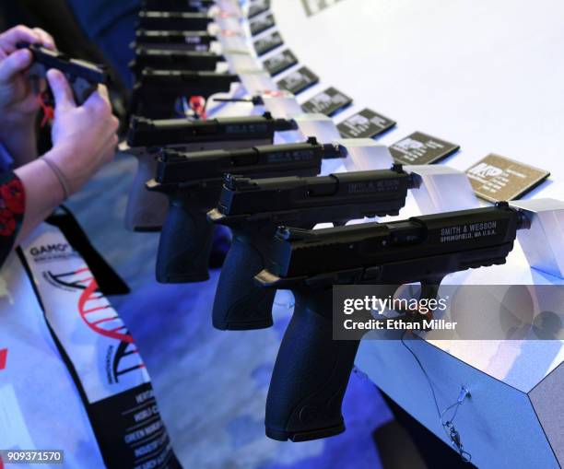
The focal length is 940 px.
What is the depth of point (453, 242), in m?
0.704
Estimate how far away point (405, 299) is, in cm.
73.4
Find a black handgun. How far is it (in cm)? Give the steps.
Pixel: (360, 263)
Opposite edges: (266, 402), (506, 203)
Apparent span = sqrt((506 - 266)^2 + (402 - 203)^2) = 312 px
True span: about 23.1 cm
Distance = focal length * true span / apparent span = 940 * 23.1 / 312 = 69.6 cm
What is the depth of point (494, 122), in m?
0.921
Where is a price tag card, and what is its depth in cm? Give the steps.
Pixel: (503, 178)
Opposite edges: (468, 177), (549, 175)
Apparent span = sqrt((549 - 468)^2 + (177 - 175)^2) = 81 px
True span: about 7.2 cm
Distance = focal length * true span / apparent span = 940 * 7.2 / 81 = 83.6 cm
